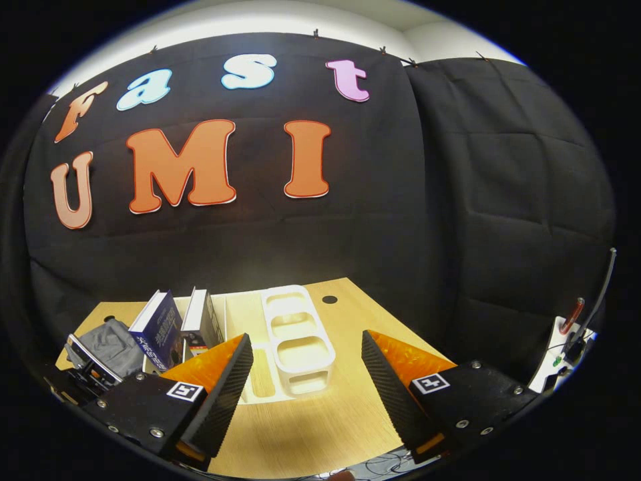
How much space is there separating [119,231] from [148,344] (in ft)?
1.78

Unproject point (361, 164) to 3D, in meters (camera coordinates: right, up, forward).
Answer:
(0.155, 0.314, 0.727)

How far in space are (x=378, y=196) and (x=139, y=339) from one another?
33.72 inches

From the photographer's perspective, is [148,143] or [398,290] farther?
[398,290]

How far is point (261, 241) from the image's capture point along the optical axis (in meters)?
0.70

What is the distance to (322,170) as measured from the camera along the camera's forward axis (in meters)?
0.68

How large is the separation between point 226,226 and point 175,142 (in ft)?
1.16

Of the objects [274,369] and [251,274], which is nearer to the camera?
[274,369]

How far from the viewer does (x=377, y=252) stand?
90.9cm

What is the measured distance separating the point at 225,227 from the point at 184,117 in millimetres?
433

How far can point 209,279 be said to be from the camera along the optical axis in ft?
2.21

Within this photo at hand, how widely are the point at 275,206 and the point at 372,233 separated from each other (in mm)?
414

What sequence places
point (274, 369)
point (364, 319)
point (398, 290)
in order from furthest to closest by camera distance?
point (398, 290) > point (364, 319) > point (274, 369)

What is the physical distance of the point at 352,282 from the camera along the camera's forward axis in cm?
91.9

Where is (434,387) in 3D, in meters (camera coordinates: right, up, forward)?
(0.050, -0.068, 0.059)

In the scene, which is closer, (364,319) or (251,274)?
(364,319)

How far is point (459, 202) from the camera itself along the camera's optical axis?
71.6cm

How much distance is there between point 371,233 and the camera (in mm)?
858

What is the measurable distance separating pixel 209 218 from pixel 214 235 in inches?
2.66

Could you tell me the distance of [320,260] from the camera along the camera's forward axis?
0.82m

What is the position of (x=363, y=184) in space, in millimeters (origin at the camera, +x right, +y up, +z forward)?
(163, 234, 761)

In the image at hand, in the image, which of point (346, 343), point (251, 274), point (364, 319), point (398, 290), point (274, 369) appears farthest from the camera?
point (398, 290)

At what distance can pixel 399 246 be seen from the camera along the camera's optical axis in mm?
945
